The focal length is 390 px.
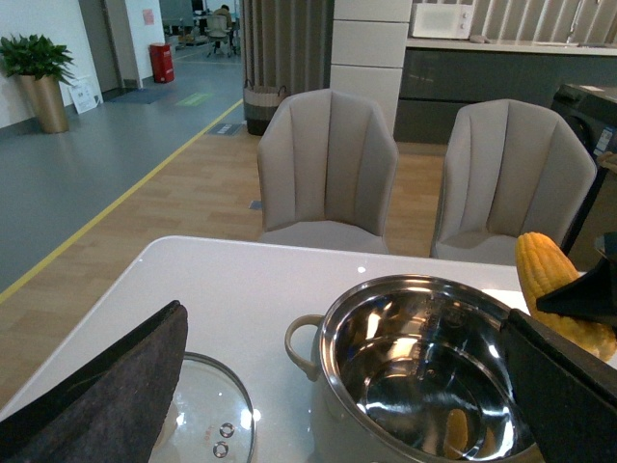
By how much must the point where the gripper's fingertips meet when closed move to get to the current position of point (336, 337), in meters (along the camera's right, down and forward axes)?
(0.022, 0.084, 0.305)

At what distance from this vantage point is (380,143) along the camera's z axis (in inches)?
50.57

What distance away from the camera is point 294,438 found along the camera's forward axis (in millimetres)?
451

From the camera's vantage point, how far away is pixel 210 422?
0.464 meters

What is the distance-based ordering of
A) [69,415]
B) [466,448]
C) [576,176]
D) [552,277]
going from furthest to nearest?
[576,176] > [466,448] > [552,277] > [69,415]

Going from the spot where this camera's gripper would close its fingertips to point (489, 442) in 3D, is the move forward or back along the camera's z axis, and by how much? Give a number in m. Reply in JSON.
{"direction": "forward", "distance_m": 0.280}

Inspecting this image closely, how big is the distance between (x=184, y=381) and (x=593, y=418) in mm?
515

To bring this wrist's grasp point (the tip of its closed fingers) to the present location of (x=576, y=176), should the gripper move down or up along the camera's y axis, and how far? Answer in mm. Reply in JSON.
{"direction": "up", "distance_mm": 222}

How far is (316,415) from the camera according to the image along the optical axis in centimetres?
39.6

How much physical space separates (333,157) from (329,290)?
0.808m

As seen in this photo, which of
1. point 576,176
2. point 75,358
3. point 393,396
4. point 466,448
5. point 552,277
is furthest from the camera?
point 576,176

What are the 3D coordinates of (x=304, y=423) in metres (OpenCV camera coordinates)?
(-0.004, 0.227, 0.467)

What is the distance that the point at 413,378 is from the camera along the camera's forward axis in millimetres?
466

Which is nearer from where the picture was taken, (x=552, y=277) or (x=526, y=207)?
(x=552, y=277)

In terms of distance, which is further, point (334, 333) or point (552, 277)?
point (334, 333)

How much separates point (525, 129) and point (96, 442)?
1.498 m

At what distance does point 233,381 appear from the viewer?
0.508 metres

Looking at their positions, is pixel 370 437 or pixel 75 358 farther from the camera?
pixel 75 358

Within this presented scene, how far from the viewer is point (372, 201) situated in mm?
1368

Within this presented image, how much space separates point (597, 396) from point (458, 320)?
411 mm

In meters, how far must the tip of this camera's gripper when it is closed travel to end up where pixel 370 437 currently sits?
0.251

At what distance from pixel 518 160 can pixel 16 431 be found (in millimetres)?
1494

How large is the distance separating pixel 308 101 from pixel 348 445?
1.199 m

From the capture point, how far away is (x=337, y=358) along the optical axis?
40.9 centimetres

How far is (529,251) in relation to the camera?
0.332 m

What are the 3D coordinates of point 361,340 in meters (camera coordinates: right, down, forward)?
(0.063, 0.120, 0.452)

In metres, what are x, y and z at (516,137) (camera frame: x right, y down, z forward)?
(0.707, -0.340, 1.296)
